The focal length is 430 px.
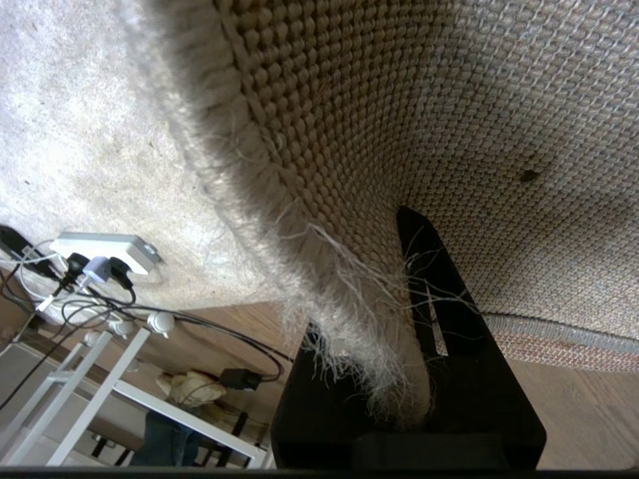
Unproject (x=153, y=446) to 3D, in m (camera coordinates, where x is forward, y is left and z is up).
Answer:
(1.251, 0.471, -0.590)

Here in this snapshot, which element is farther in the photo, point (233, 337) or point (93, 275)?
point (233, 337)

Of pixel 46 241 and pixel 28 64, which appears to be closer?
pixel 28 64

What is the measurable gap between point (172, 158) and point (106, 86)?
8.6 cm

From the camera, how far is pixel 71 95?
0.41 meters

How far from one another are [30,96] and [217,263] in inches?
10.96

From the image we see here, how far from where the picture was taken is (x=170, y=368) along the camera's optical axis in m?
1.46

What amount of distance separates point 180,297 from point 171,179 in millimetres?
351

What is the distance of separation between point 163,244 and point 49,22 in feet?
1.05

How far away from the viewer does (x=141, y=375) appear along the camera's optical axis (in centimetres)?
155.6

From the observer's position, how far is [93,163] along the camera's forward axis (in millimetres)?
505

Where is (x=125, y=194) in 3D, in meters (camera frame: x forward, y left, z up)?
(0.538, 0.233, 0.054)

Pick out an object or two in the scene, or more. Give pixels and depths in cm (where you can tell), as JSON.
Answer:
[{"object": "white rack", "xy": [120, 386]}, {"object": "power strip", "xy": [102, 249], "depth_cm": 65.1}]

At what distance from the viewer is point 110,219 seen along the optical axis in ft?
2.02

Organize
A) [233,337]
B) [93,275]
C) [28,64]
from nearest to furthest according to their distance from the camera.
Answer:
[28,64] < [93,275] < [233,337]

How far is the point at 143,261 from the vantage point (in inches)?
25.21

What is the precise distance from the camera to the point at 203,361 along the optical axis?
1.20 meters

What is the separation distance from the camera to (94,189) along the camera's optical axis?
0.56 m
